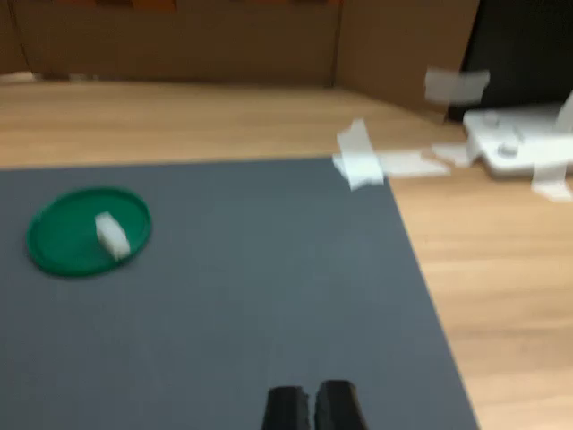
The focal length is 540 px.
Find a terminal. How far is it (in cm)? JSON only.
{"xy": [112, 235], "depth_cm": 38.1}
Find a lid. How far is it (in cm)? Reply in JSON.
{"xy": [72, 233], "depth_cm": 40.4}
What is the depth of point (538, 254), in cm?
41.1
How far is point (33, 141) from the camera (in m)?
0.487
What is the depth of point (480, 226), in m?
0.431
